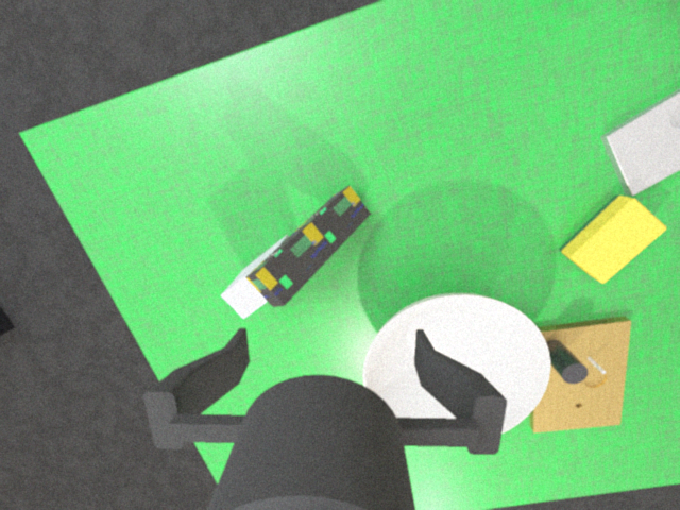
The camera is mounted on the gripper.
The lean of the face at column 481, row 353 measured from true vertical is 45°.
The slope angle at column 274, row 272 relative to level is 45°.
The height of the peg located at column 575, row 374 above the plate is 5 cm.
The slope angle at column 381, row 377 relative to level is 55°.
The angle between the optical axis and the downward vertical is 20°.
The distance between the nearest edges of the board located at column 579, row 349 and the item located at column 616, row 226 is 7 cm.
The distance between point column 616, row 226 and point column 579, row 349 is 19 cm.
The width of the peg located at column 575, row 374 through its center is 3 cm.
